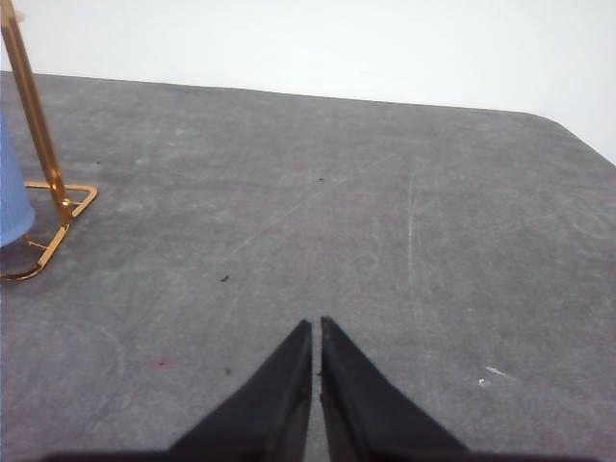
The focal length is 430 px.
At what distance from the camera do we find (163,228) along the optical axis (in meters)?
0.357

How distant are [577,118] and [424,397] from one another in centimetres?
65.3

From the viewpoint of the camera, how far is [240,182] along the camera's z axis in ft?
1.425

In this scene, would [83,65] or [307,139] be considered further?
[83,65]

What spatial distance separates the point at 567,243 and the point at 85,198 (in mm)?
428

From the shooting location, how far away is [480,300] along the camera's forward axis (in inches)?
12.47

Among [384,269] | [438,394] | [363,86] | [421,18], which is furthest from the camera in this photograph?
[363,86]

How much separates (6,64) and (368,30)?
21.58 inches

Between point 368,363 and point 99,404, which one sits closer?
point 368,363

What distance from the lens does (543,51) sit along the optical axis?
65.6cm

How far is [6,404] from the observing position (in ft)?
0.713

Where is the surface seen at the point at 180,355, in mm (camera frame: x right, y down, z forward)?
(-79, 73, 253)

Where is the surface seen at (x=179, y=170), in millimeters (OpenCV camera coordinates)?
(-139, -60, 443)

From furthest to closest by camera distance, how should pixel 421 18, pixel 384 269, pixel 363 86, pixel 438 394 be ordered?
pixel 363 86
pixel 421 18
pixel 384 269
pixel 438 394

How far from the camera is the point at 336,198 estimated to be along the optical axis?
1.388ft

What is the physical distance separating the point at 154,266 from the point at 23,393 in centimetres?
11.4

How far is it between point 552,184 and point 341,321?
34.6cm

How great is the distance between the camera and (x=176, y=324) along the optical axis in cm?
27.2

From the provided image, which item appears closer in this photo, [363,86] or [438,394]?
[438,394]

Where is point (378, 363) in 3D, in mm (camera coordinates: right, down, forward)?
(37, 80, 261)

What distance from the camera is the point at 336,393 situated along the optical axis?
0.086 metres

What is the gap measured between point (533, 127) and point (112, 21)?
2.094ft

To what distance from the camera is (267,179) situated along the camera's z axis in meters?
0.444
